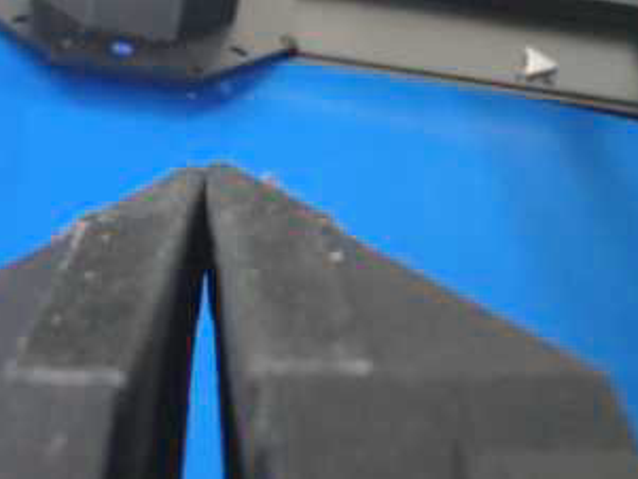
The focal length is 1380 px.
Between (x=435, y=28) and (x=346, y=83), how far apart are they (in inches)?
5.27

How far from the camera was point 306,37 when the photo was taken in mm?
871

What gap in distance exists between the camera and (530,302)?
67.1 cm

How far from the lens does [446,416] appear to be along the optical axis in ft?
0.269

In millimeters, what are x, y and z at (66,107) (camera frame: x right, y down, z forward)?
(-134, -70, 723)

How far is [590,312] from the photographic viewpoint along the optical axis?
26.51 inches

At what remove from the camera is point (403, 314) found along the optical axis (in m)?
0.098

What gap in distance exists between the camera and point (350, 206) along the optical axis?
2.314 ft

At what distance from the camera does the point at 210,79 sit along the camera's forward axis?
0.749 meters

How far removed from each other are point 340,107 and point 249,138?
0.250ft

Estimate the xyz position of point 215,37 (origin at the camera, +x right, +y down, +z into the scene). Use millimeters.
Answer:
(-58, -113, 766)

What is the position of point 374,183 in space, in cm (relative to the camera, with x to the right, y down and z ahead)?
(2.9, -3.0, 73.0)

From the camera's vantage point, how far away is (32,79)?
741 mm

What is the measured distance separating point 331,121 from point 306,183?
0.073 m

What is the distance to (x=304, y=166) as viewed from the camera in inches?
28.64

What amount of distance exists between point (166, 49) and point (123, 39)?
0.080 feet
